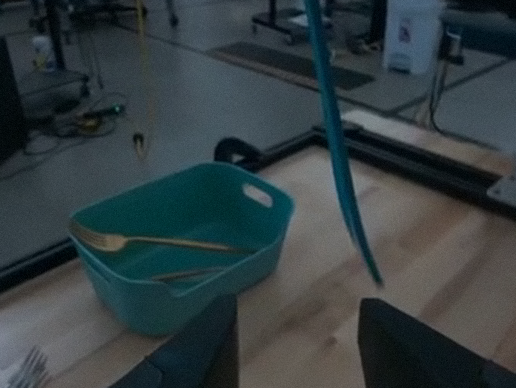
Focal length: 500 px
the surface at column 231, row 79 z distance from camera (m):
4.09
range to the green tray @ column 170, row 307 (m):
0.43
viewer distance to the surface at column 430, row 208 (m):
0.66
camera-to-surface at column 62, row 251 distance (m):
0.54
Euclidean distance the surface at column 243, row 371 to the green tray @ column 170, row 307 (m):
0.08
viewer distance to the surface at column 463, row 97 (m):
3.64
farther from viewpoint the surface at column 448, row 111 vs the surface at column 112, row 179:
surface at column 448, row 111
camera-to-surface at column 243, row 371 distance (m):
0.42
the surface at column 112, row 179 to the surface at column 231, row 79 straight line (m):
1.79
